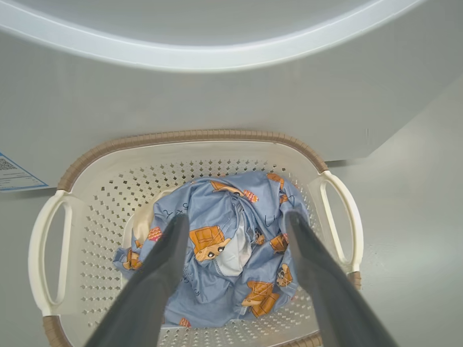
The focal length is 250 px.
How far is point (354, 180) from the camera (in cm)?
41.9
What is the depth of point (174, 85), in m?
0.20
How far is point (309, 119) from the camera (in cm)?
27.9
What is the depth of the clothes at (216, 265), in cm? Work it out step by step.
Real span ~ 16.8 cm
Opposite edges: (196, 179), (230, 320)
Apparent span = sqrt((230 - 196)**2 + (320 - 179)**2) = 145 px
Depth = focal length * real span / apparent span = 250 * 16.8 / 145 = 29.0 cm
